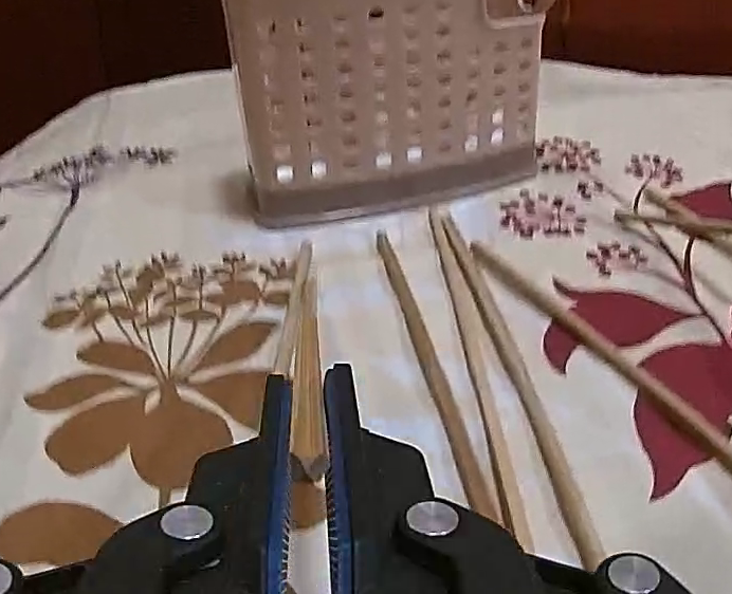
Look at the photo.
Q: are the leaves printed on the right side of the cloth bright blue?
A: No, they're dark red.
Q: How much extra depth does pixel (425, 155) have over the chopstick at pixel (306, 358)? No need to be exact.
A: About 4 inches.
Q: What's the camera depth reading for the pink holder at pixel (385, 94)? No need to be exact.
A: Maybe 13 inches.
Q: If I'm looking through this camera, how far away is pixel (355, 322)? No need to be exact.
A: I'd say 12 inches.
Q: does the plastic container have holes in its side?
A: Yes, rows of small ones.
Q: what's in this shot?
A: A black gripper with blue-lined jaws is around a wooden stick on a floral cloth, with more sticks and a perforated pinkish plastic container nearby.
